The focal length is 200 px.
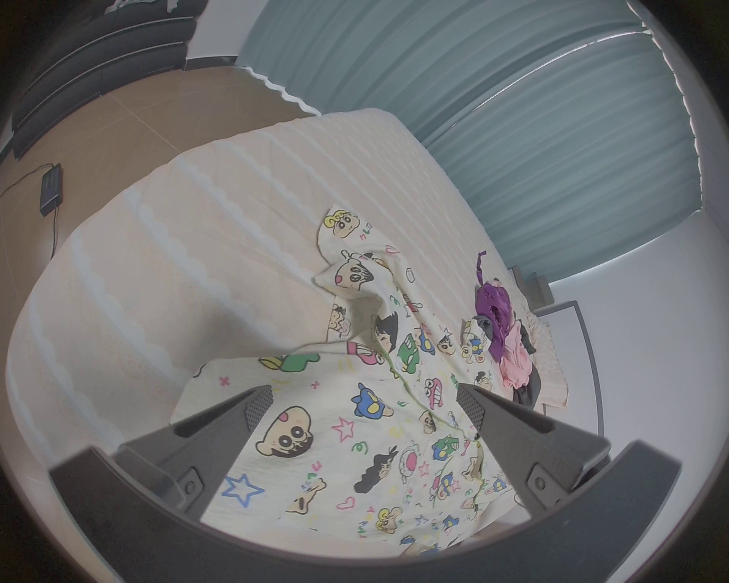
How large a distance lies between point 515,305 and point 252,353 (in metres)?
1.322

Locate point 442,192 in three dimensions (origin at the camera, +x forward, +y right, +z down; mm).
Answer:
(718, 320, -404)

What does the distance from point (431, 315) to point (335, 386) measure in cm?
19.9

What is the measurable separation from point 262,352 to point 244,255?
97 mm

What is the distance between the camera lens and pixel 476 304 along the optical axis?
51.7 centimetres

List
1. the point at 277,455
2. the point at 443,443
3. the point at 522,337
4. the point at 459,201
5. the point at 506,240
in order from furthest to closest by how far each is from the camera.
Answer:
the point at 506,240 → the point at 459,201 → the point at 522,337 → the point at 443,443 → the point at 277,455

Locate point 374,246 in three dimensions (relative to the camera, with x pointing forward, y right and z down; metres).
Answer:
(0.285, 0.016, -0.065)

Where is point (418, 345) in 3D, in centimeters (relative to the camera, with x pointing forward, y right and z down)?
(27.4, 8.0, 7.9)

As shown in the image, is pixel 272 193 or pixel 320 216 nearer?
pixel 272 193

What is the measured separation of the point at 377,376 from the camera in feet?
0.679

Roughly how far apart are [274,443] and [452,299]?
0.423 metres

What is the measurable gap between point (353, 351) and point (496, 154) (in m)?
1.501

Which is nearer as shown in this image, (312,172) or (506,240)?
(312,172)

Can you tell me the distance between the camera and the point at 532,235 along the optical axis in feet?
4.157

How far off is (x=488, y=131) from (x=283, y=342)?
151.0 centimetres

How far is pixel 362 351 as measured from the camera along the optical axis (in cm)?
20.4

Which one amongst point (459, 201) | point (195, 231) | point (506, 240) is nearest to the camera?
point (195, 231)

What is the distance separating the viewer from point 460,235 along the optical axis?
2.129ft

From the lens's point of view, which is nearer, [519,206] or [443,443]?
[443,443]

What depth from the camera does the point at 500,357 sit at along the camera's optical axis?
1.611ft

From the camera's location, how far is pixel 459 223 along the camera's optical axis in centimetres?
70.3

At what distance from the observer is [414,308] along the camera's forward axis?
0.980 feet

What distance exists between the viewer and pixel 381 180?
16.32 inches
